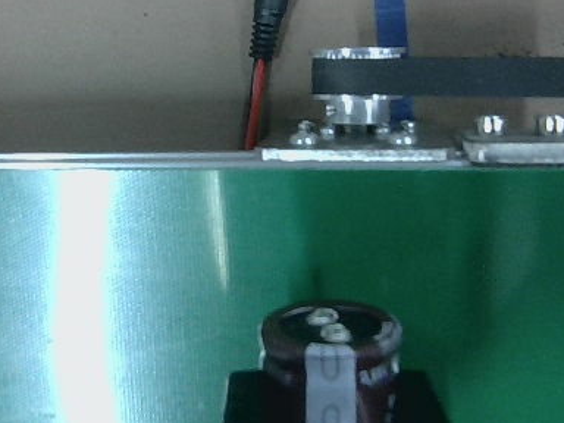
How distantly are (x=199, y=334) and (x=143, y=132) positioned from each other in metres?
0.089

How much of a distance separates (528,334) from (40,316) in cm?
12.7

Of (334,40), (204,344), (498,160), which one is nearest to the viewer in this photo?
(498,160)

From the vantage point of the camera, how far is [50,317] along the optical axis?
18.5cm

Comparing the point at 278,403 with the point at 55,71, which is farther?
the point at 55,71

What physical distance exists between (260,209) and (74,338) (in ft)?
0.207

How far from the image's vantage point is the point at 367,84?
0.183 metres

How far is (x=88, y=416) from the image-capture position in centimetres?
19.1

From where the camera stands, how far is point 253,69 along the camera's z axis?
0.227 m

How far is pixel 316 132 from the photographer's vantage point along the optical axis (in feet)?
0.634

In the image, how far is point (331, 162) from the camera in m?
0.167

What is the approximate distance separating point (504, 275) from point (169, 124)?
0.127 meters

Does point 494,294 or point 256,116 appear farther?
point 256,116

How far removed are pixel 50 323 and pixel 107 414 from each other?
1.16 inches

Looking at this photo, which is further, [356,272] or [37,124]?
[37,124]

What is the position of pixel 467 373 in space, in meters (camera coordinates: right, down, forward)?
(0.047, 0.041, 0.176)

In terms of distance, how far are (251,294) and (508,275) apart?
0.211 ft

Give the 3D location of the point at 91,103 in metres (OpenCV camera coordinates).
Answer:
(-0.068, -0.038, 0.240)

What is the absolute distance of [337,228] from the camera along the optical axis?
171 millimetres

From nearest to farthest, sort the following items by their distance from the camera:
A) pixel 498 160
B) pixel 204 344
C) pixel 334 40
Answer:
1. pixel 498 160
2. pixel 204 344
3. pixel 334 40

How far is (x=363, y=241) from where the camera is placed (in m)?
0.171

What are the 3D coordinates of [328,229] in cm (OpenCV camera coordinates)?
(1.2, 0.5, 17.1)

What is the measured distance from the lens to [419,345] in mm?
176
